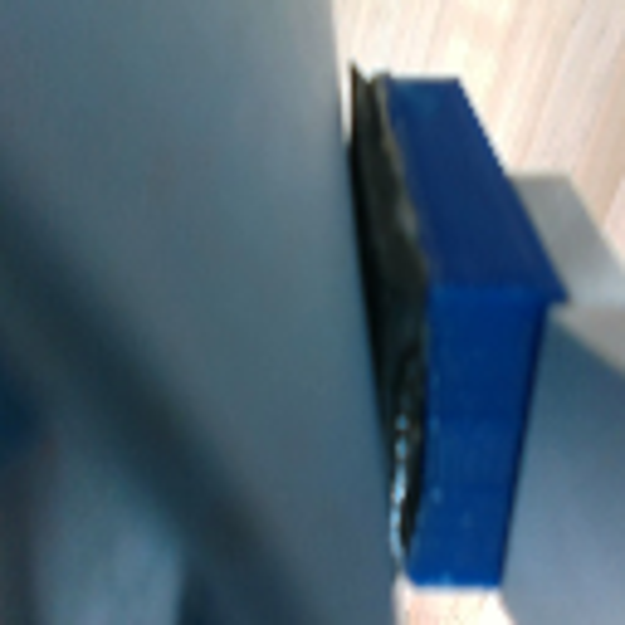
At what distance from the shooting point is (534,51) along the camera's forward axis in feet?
1.149

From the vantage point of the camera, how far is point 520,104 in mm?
362

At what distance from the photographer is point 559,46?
35.0 cm

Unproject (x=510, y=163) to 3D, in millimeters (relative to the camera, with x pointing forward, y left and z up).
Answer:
(377, -122, 69)

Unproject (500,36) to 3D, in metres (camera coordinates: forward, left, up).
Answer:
(0.346, -0.106, 0.117)

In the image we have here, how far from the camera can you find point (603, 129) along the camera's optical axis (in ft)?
1.215

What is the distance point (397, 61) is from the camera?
0.350 metres

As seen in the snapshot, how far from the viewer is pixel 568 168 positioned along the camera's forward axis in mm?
380

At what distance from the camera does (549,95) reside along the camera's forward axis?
1.183ft

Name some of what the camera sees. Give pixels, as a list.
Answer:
- whiteboard eraser (476, 344)

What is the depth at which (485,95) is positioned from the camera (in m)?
0.359
